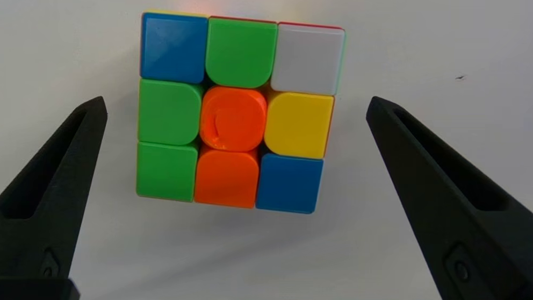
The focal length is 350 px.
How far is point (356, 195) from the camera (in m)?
0.164
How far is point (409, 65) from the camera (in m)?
0.148
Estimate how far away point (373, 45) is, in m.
0.147
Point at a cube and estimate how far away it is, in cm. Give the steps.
Pixel: (309, 52)
Opposite edges: (303, 92), (312, 25)
Size in pixels = sqrt((312 - 303)^2 + (92 - 25)^2) = 68 px
Real size ≈ 1.8 cm
Distance from the camera = focal length * real size / size in pixels = 350 * 1.8 / 68 = 9.3 cm
